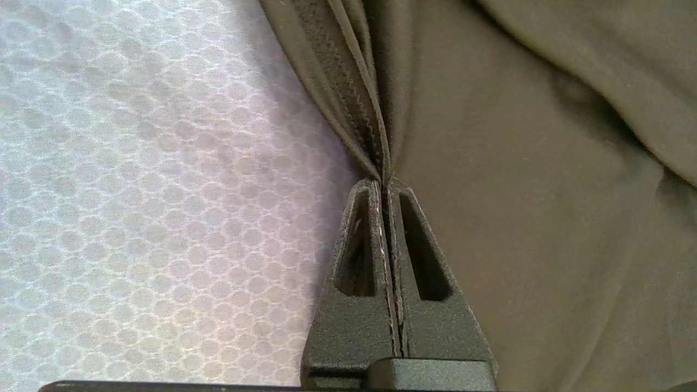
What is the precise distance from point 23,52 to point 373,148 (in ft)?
0.383

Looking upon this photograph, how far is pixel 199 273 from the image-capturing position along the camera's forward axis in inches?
5.03

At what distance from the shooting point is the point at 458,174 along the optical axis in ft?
0.487

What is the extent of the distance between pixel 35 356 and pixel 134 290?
3.9 cm

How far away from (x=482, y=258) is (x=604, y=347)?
9.1 centimetres

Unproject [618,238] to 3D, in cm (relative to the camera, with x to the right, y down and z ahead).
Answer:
(13.2, 1.9, 17.1)

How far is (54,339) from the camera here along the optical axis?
121 millimetres

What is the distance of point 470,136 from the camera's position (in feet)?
0.488

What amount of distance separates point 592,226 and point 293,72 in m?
0.153

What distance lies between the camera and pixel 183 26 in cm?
12.0

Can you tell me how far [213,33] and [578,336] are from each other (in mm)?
205

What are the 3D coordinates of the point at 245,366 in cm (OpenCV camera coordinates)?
(-4.0, 6.4, 13.6)

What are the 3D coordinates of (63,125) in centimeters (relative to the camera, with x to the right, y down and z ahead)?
(-9.4, -2.5, 11.6)

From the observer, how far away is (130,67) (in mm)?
118

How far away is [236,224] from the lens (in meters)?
0.129

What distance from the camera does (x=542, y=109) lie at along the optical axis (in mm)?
157

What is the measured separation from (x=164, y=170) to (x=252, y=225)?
36 mm

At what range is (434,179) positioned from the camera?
14.5 cm
